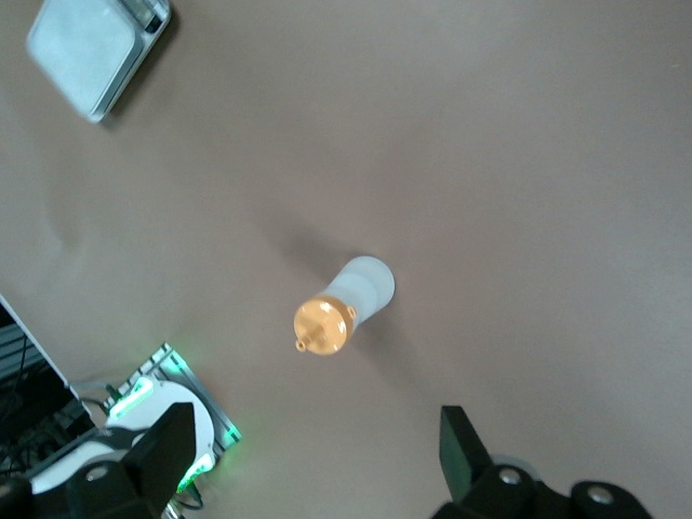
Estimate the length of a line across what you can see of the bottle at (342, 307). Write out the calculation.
Physical size ≈ 4.8 cm
Endpoints: (326, 290), (359, 325)
Apparent size = √((359 - 326)² + (325 - 290)²) = 48 px
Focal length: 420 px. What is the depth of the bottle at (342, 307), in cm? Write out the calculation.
Depth = focal length · physical size / apparent size = 420 · 4.8 / 48 = 42.0 cm
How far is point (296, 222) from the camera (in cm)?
54.5
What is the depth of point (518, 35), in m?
0.416
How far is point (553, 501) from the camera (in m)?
0.102
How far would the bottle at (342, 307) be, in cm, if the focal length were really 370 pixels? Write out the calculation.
Depth = focal length · physical size / apparent size = 370 · 4.8 / 48 = 37.0 cm
